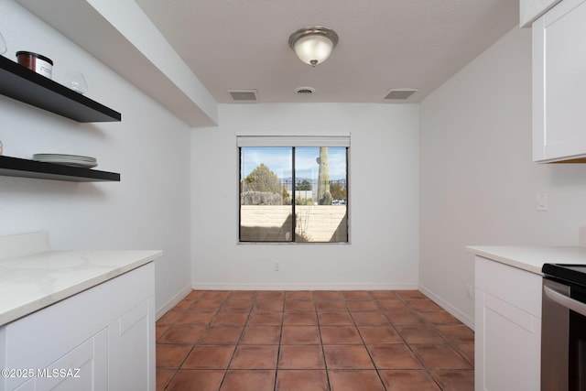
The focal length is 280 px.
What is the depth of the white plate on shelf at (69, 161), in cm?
137.9
